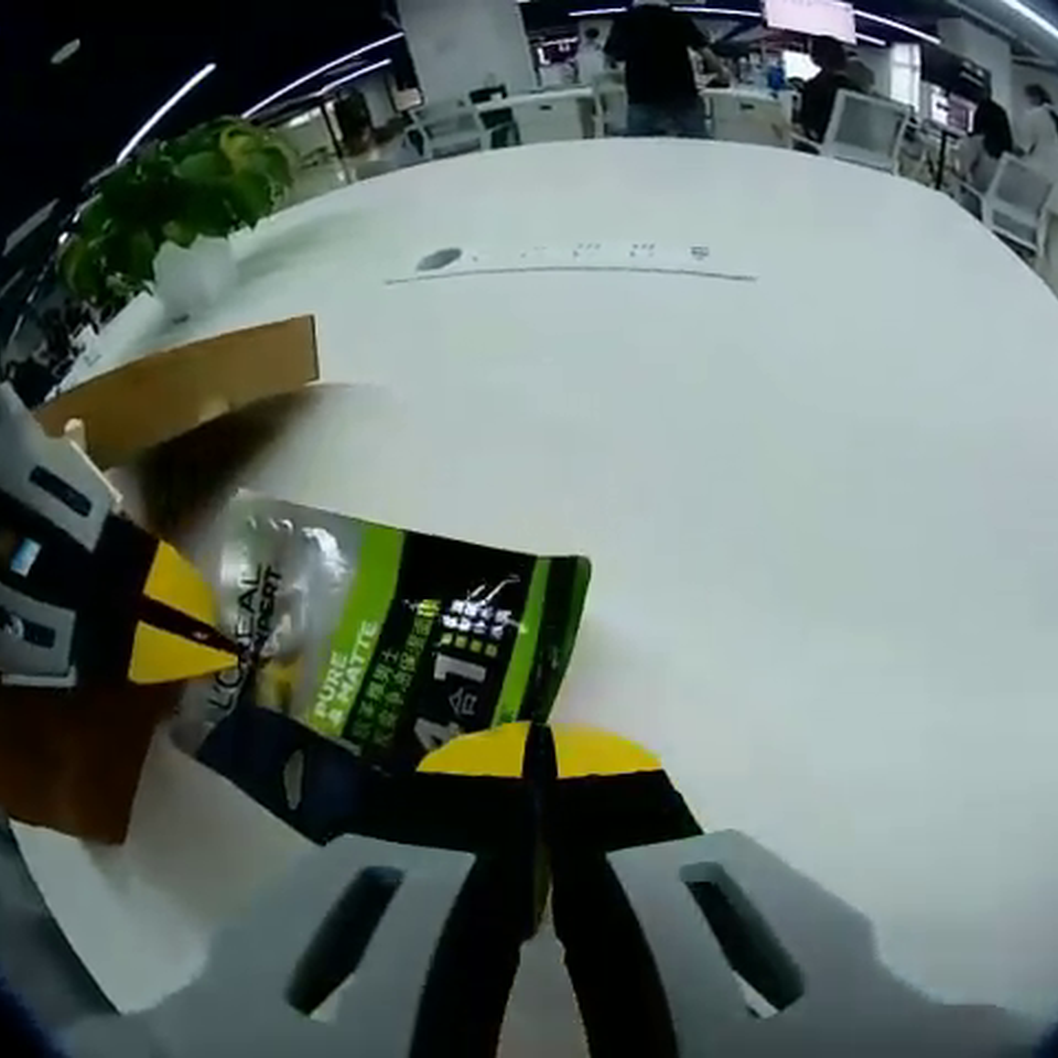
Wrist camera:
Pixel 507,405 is 0.0 centimetres above the table.
